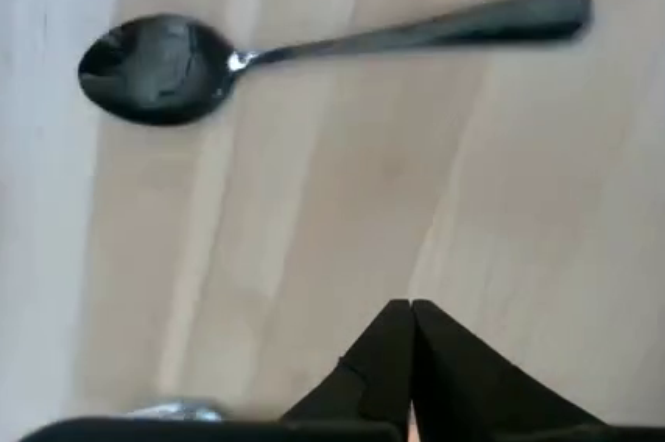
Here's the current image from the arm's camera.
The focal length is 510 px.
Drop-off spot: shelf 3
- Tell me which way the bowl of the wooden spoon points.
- It points left, but the spoon is shiny metal.
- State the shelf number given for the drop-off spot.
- Shelf 3
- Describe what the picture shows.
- A blurry view from above shows a shiny dark metal utensil on a pale wood-grain surface, with black gripper fingers at the bottom and part of a shiny object at the lower left edge.
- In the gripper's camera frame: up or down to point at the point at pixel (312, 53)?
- Up.
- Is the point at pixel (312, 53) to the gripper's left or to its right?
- Left.
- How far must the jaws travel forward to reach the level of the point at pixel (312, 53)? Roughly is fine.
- About 0.08 m.
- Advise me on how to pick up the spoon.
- Grip it across the middle of its handle.
